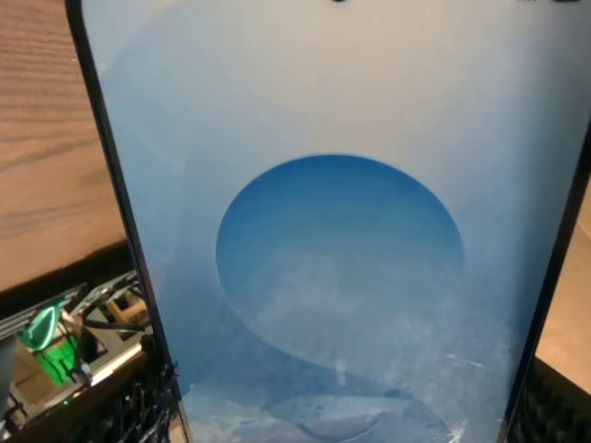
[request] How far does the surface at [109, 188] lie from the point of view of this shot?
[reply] Its depth is about 31.8 centimeters.
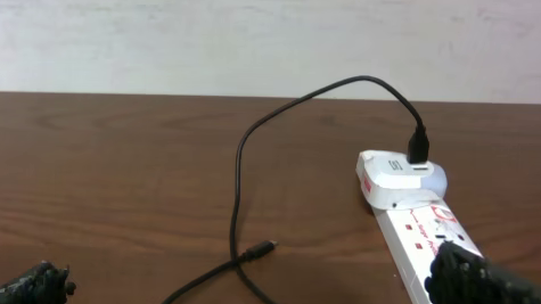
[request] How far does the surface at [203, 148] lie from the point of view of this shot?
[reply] Its depth is about 46.2 centimeters.
